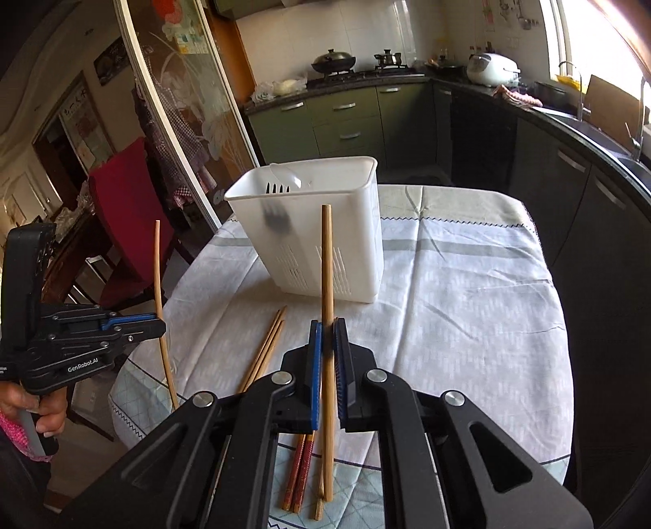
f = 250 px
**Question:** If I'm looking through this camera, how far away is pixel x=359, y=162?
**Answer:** Its depth is about 0.219 m.

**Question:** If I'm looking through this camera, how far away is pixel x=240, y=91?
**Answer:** Its depth is about 1.395 m.

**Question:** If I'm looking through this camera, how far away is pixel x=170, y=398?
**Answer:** Its depth is about 0.255 m.

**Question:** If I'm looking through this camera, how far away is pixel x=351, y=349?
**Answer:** Its depth is about 0.099 m.

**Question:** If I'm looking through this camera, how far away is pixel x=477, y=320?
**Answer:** Its depth is about 0.242 m.

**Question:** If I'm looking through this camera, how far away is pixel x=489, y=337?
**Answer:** Its depth is about 0.225 m.

